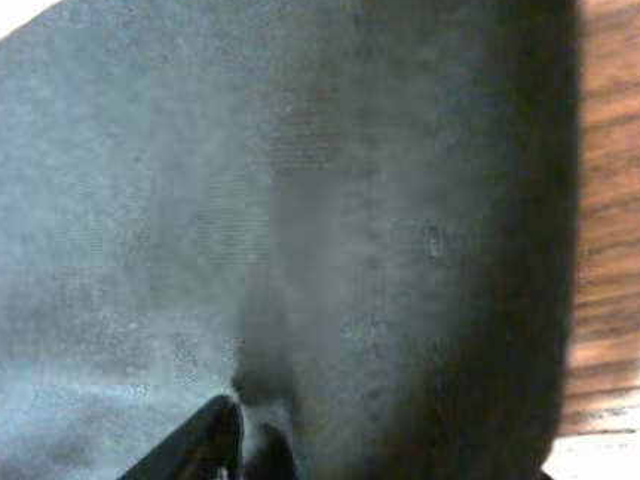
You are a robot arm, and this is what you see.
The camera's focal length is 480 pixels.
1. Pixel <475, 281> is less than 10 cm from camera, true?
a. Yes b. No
a
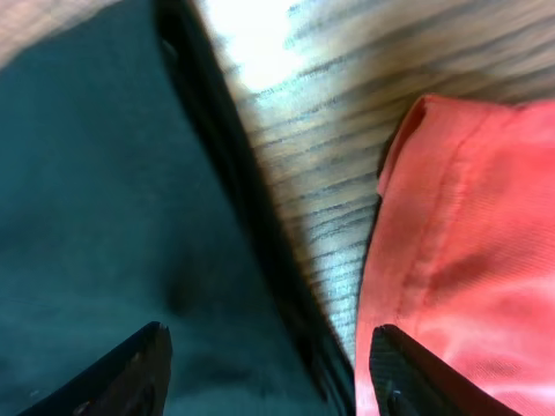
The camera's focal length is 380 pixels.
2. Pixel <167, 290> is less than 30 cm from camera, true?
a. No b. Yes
b
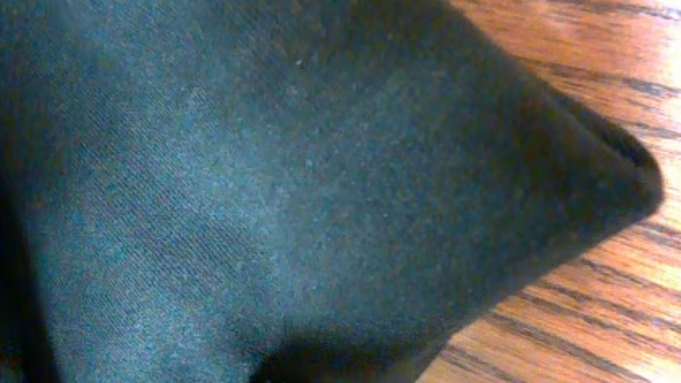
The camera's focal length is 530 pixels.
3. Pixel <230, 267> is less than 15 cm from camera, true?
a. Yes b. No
a
